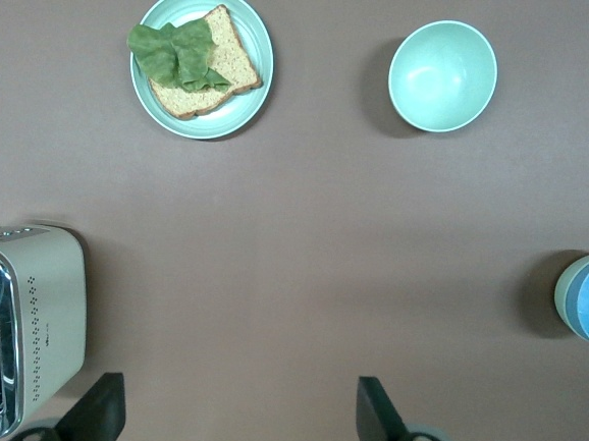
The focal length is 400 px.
**Confirm or deny: the bowl at x=442, y=68 is wider than 90 millimetres.**
yes

